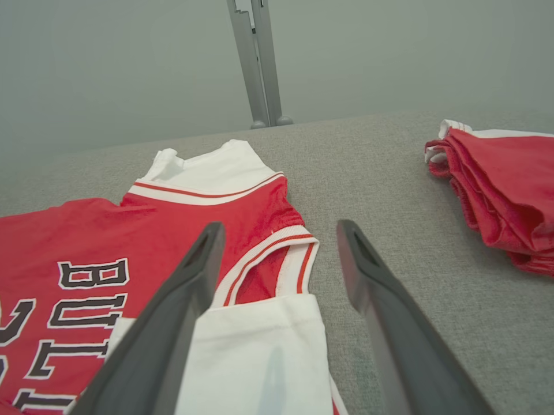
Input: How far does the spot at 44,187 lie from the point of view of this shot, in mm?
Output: 355 millimeters.
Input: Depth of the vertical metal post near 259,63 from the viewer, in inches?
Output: 24.3 inches.
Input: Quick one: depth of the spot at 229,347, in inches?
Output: 6.7 inches.
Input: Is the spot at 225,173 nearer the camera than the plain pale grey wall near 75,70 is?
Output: Yep.
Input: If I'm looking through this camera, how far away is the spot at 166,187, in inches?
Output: 10.9 inches.
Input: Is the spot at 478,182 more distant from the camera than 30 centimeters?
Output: Nope.
